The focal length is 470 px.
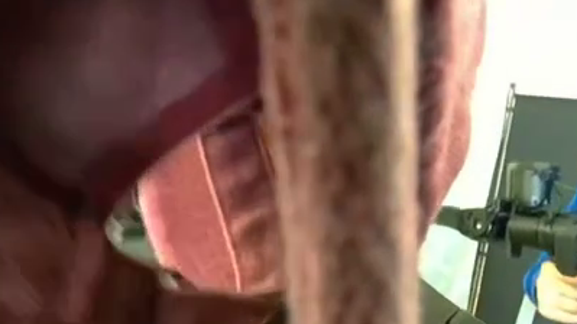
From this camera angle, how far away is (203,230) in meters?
0.170

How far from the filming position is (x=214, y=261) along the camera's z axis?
0.173m

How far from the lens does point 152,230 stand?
0.563 ft

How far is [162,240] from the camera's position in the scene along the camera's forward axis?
0.564 feet
